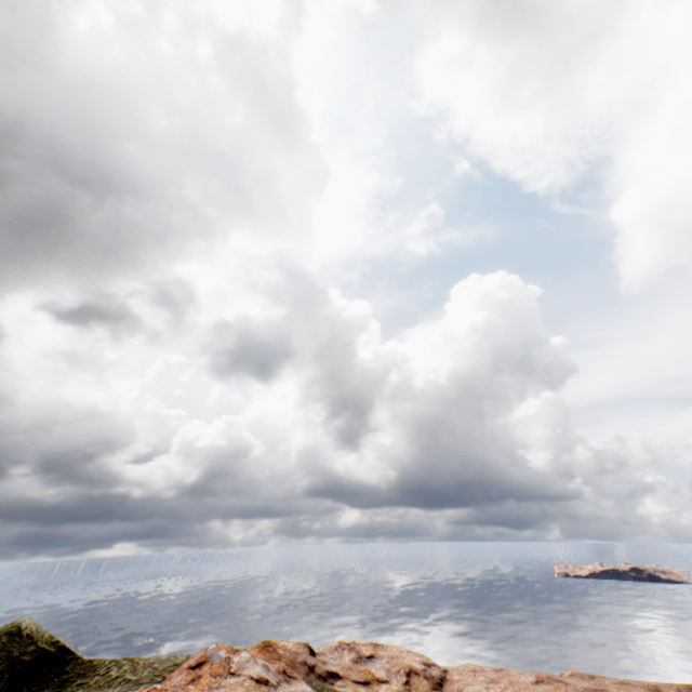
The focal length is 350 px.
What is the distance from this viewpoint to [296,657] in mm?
28219

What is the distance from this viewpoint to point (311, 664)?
28.7m

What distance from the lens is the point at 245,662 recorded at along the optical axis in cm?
2270

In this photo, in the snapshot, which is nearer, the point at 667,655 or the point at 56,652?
the point at 56,652

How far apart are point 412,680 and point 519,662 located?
51737mm

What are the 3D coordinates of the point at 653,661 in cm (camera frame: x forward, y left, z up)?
(6562, -5834, -5978)

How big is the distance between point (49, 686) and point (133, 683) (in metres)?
5.33

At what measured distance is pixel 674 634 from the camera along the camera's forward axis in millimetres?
79688

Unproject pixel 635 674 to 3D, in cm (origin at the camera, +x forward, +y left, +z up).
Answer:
(6059, -5065, -5747)

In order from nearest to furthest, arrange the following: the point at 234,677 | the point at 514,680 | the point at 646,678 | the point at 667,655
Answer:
1. the point at 234,677
2. the point at 514,680
3. the point at 646,678
4. the point at 667,655

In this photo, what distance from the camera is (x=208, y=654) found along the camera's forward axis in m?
24.0

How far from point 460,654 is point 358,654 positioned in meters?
52.8

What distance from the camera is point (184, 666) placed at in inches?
928

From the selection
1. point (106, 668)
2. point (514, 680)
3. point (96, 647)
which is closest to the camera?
point (106, 668)

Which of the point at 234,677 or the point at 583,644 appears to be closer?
the point at 234,677

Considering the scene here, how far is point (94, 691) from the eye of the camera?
23.3 m

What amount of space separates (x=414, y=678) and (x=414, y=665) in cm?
172

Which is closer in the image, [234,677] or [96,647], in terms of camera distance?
[234,677]

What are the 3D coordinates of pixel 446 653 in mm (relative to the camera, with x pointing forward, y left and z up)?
(70250, -20307, -62457)

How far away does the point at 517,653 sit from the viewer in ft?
229

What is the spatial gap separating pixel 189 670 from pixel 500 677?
31.6 m

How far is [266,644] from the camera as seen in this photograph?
27.8 meters

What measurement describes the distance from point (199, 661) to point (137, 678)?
4.84 m
